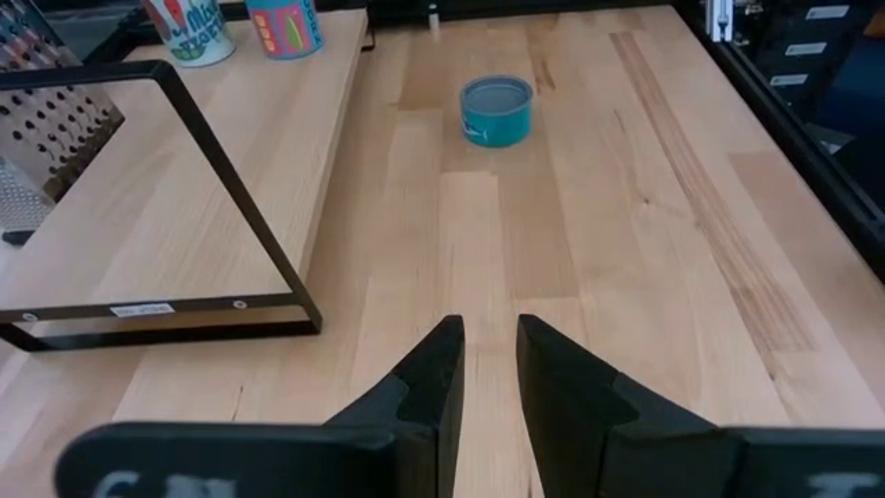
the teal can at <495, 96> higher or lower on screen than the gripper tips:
higher
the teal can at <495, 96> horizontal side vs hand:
right
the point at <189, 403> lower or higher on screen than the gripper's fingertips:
lower
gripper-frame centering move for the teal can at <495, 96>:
3.2 cm right and 5.1 cm up
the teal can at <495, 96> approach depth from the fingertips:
32.6 cm
